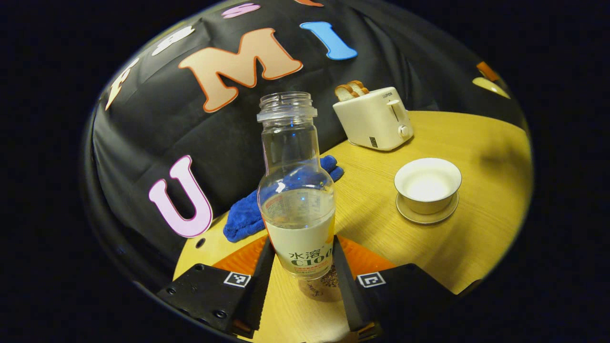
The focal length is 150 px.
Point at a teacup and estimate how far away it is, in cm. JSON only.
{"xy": [429, 177], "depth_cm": 16.1}
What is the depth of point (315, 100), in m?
0.461
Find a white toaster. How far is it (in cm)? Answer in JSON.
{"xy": [373, 117], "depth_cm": 28.1}
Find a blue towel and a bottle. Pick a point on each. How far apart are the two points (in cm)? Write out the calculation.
Blue towel: pixel (244, 220), depth ≈ 30.0 cm
Bottle: pixel (295, 196), depth ≈ 9.0 cm
Gap across the image ≈ 16.1 cm
Depth gap = 30.0 - 9.0 = 21.0 cm
Total distance = √(gap across the image² + depth gap²) = √(16.1² + 21.0²) = 26.5 cm
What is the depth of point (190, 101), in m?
0.323
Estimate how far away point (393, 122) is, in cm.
27.7
